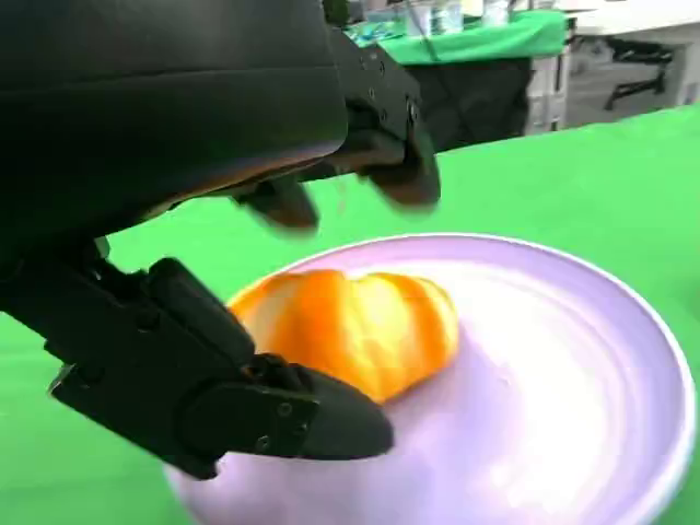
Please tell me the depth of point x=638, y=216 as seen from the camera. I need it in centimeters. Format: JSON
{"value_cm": 28.8}

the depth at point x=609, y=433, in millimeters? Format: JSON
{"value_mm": 149}

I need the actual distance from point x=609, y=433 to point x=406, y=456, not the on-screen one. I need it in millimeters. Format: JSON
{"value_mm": 72}

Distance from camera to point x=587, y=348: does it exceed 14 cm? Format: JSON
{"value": true}

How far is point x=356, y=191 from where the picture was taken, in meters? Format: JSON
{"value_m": 0.412}

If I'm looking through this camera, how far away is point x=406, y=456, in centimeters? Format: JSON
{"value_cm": 15.7}

